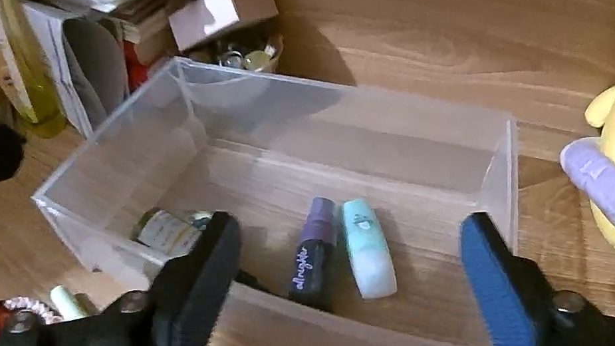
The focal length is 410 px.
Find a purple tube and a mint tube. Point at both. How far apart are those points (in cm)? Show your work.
Purple tube: pixel (314, 253), depth ≈ 22.8 cm
Mint tube: pixel (369, 249), depth ≈ 24.1 cm
Gap in the image plane ≈ 3.3 cm
Depth gap = 24.1 - 22.8 = 1.3 cm
Total distance = √(gap in the image plane² + depth gap²) = √(3.3² + 1.3²) = 3.5 cm
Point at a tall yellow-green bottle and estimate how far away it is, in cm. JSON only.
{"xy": [16, 50], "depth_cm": 29.8}
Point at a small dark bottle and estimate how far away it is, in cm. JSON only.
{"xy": [166, 229], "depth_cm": 21.8}
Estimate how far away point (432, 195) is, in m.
0.298
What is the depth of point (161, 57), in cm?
35.8
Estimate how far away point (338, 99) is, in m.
0.281
